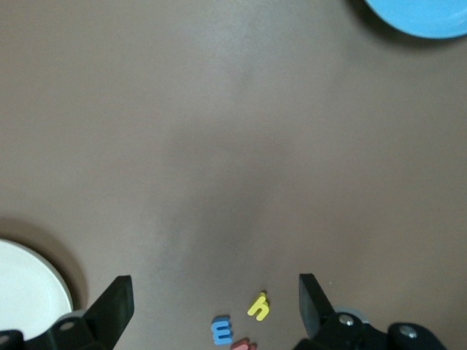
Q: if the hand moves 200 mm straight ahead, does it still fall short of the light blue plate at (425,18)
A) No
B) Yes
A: A
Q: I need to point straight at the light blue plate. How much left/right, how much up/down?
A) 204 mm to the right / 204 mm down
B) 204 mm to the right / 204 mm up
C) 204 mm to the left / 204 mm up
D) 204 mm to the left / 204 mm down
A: B
